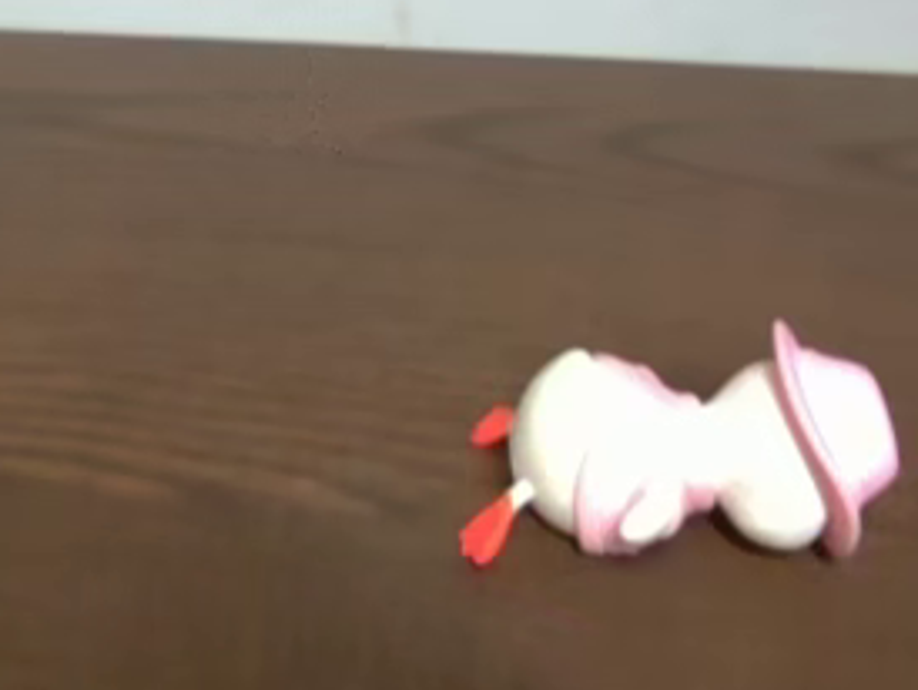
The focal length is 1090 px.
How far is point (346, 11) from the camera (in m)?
0.588
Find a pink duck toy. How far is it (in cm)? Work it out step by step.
Pixel: (634, 457)
Endpoints: (512, 446), (894, 438)
Span in the image = √((894 − 512)² + (446 − 438)²) = 382 px
Real span ≈ 10.4 cm
Distance = focal length × real span / span in the image = 1090 × 10.4 / 382 = 29.7 cm
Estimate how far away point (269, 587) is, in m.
0.304
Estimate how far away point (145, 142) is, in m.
0.514
